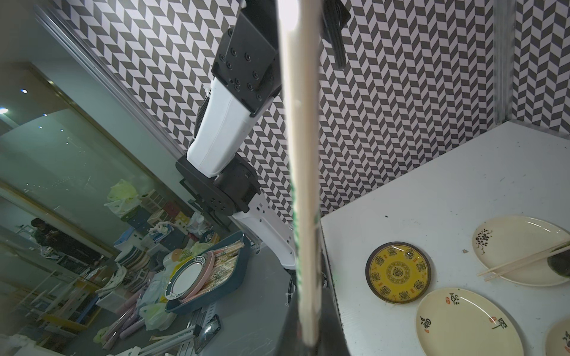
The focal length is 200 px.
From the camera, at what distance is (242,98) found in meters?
0.213

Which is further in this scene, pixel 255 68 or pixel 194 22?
pixel 194 22

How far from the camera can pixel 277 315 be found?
563 millimetres

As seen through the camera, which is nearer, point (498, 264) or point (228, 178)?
point (228, 178)

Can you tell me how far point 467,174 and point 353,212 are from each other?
353 mm

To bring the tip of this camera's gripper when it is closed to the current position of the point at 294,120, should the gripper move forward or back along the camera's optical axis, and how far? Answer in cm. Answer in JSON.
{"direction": "back", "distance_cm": 4.6}

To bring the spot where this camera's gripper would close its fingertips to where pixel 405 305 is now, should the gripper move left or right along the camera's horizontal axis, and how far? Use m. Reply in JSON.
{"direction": "right", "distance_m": 0.228}

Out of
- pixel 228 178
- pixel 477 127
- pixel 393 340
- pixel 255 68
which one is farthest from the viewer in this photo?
pixel 477 127

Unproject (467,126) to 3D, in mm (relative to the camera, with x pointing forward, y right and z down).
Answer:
(669, 558, -191)

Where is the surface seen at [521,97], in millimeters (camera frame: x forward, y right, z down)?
(593, 658, -253)

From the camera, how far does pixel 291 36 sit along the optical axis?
0.139ft

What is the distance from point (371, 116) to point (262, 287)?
62.5cm

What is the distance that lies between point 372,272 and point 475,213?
0.294 m

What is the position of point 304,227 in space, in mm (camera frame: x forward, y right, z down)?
(58, 1, 11)

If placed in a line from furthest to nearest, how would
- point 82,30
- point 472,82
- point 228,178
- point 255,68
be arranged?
1. point 472,82
2. point 82,30
3. point 228,178
4. point 255,68

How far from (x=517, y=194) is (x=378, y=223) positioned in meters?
0.332

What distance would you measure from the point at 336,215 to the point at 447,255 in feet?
1.139

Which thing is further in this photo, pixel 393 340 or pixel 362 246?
pixel 362 246

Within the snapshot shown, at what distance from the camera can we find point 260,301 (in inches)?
24.56

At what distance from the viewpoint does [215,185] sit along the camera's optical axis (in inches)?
13.20

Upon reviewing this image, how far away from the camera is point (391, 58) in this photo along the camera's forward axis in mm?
548

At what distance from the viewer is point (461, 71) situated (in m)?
0.580

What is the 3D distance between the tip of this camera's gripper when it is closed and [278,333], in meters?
0.538

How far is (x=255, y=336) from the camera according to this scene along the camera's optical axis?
552mm

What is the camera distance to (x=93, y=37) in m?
0.483

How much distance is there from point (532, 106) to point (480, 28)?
265mm

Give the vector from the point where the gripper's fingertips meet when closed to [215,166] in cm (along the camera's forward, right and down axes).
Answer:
(21.3, -13.3, -8.0)
